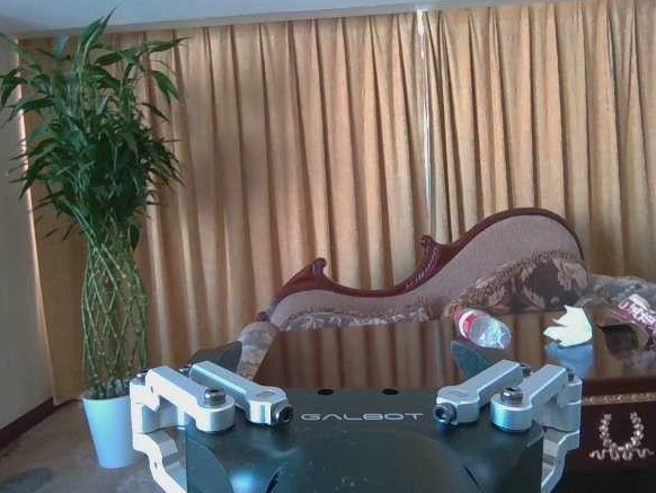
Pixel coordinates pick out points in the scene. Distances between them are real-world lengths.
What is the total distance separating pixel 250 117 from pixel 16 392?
6.997 ft

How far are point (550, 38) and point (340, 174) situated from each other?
1.583 m

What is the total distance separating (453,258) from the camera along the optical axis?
231.6 cm

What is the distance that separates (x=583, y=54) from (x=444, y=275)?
70.33 inches

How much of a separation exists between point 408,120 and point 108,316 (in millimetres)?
2047

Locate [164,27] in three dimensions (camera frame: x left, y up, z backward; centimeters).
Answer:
(101.4, 135.3, -272.2)

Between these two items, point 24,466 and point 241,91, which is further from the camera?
point 241,91

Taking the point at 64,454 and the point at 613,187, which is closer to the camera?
the point at 64,454

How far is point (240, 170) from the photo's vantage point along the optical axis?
2820mm

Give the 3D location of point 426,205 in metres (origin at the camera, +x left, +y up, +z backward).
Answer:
(-0.627, 0.259, -2.833)

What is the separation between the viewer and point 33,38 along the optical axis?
2.683 meters

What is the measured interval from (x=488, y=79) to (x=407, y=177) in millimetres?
827

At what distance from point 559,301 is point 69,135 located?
234.3 cm

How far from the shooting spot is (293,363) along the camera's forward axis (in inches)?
34.23

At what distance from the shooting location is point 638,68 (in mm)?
2828

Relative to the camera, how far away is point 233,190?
2826mm

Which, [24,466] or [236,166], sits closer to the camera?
[24,466]

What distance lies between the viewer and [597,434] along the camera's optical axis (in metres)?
0.700

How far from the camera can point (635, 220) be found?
287.5cm

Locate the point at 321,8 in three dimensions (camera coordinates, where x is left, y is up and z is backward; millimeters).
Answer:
(36, 1365, -2536)

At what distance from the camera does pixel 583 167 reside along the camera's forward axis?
2.839 metres
